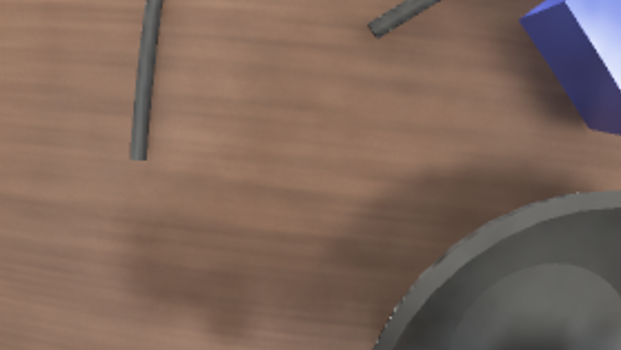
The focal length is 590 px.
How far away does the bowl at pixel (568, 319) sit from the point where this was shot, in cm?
12.1 centimetres.
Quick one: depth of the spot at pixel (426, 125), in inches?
4.8 inches.
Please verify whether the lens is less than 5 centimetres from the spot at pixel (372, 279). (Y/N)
N.
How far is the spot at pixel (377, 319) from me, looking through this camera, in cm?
12.8 centimetres.
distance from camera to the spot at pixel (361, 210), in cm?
12.5 centimetres.
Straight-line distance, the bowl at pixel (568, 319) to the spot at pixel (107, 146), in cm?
11.1 centimetres.
